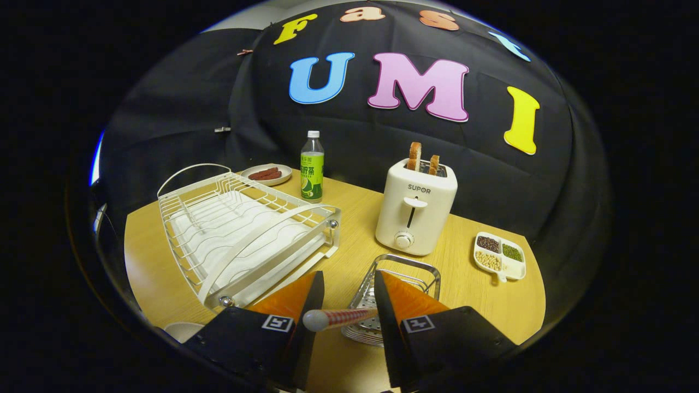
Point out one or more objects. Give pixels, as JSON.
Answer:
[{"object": "spoon", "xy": [339, 317]}, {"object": "plate", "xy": [183, 329]}]

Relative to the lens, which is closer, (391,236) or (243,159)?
(391,236)

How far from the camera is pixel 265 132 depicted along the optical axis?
754 mm

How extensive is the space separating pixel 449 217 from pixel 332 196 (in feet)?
1.16

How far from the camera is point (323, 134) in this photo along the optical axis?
643mm

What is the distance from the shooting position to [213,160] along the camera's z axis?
75.2cm

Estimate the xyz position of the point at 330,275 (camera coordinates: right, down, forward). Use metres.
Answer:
(-0.039, 0.127, 0.256)

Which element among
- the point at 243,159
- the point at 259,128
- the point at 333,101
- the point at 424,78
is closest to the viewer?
the point at 424,78

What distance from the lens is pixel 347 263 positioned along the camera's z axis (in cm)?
28.6

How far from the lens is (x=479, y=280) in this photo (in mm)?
235

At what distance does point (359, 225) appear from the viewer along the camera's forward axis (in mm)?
400

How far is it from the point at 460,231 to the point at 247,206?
0.55 metres

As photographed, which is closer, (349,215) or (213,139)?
(349,215)

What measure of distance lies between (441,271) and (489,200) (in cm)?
43.6

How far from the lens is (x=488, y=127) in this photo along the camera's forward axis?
0.41 metres

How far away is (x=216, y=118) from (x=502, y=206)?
1.45 meters

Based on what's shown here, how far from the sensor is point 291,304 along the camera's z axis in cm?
8.4

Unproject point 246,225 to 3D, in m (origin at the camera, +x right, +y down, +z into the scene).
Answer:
(-0.230, 0.053, 0.326)
